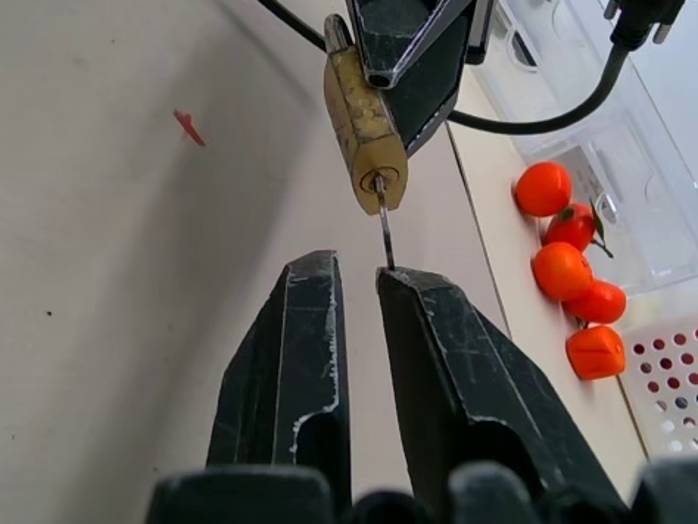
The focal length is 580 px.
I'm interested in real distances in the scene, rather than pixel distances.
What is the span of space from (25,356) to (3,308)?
0.01 metres

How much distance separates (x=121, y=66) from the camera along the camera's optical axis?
0.576 feet

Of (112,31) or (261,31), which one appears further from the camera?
(261,31)

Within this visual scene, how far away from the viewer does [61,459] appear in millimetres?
122

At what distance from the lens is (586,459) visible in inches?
2.43

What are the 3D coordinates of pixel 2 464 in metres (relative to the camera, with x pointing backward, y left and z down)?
(-0.112, 0.068, 0.040)

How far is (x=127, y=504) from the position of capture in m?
0.13

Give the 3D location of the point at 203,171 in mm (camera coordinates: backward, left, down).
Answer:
(-187, 47, -30)

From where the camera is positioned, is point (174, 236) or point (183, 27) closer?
point (174, 236)

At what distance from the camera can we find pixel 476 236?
34.7 cm

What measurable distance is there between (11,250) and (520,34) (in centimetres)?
43.0

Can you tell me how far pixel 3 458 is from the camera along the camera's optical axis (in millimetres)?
113

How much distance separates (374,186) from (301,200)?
0.392ft

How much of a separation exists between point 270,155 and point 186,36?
2.07 inches

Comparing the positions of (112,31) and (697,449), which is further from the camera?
(697,449)

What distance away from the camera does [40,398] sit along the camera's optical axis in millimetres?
122

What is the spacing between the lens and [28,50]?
0.495 ft
